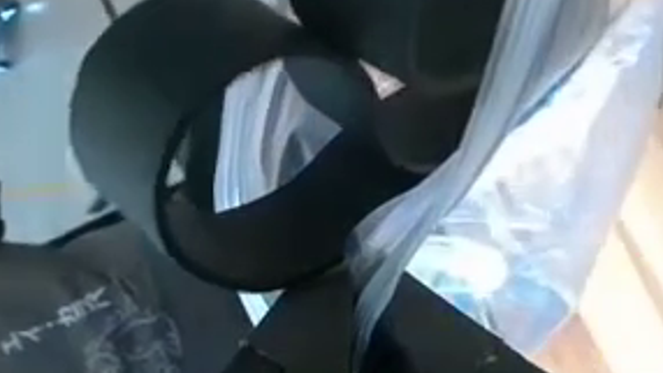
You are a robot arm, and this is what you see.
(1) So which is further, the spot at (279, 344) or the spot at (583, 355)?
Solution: I think the spot at (583, 355).
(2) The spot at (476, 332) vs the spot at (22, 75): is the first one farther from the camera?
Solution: no
